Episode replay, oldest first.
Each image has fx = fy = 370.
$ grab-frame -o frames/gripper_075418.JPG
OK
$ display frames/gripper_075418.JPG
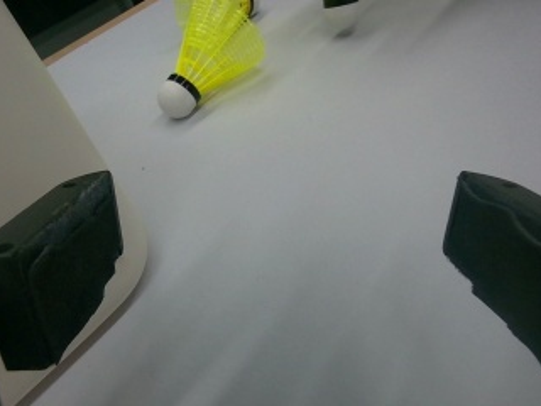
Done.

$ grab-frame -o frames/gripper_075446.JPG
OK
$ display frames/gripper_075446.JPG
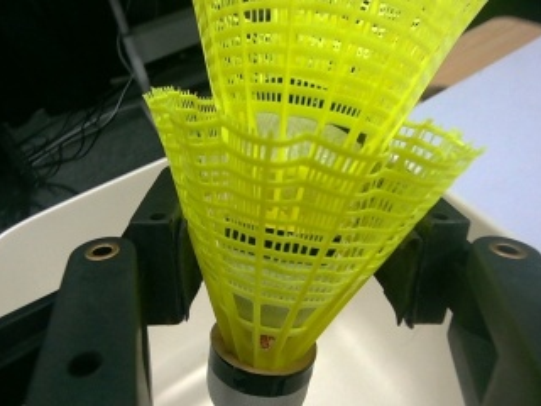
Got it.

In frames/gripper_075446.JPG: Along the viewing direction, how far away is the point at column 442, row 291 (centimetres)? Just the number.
8.6
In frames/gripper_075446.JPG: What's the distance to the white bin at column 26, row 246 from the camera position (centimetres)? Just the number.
15.5
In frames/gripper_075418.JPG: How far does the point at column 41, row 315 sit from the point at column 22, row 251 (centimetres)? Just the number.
1.2
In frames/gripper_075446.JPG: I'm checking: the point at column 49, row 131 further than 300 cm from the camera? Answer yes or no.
no
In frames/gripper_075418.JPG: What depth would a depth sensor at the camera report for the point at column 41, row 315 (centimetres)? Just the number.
6.4
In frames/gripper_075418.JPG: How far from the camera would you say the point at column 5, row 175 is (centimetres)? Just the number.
12.3
